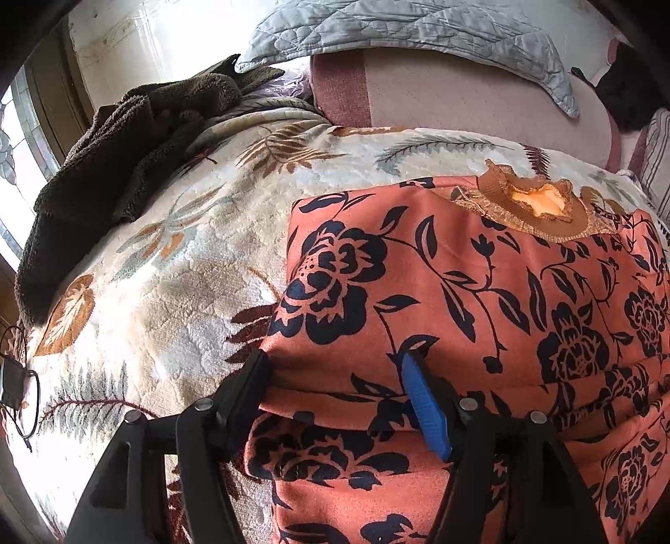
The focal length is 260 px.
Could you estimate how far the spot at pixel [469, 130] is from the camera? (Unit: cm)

Measured from the camera, the spot at pixel [469, 130] is 41 cm away.

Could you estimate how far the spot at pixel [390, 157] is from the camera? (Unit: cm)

Measured from the camera, the spot at pixel [390, 157] is 28 cm away.

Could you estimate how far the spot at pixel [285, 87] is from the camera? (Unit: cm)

Measured from the camera, the spot at pixel [285, 87] is 42 cm away.

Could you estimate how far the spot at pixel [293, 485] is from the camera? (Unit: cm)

Measured from the camera, the spot at pixel [293, 485] is 9 cm away.

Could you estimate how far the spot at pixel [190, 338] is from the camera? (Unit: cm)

Measured from the camera, the spot at pixel [190, 338] is 14 cm away.

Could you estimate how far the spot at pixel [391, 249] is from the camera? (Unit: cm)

Measured from the camera, the spot at pixel [391, 249] is 14 cm away.

